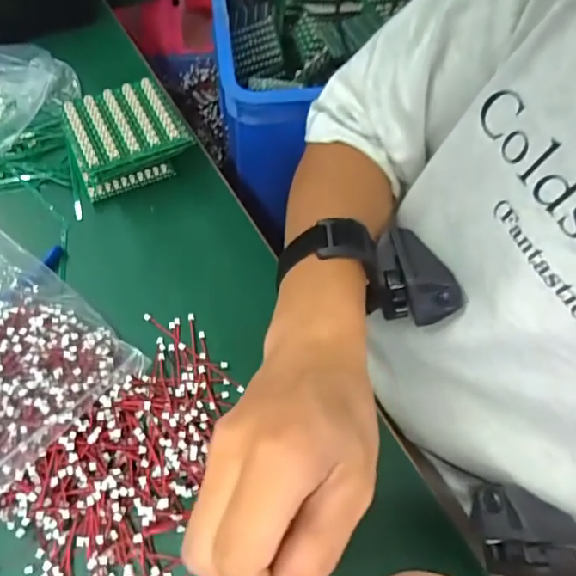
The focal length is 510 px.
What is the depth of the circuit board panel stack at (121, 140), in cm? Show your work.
Opposite edges: (72, 159), (184, 120)
True size ≈ 10.6 cm
Size in pixels = sqrt((184 - 72)^2 + (159 - 120)^2) = 119 px
Distance from the camera = focal length * true size / size in pixels = 510 * 10.6 / 119 = 45.4 cm
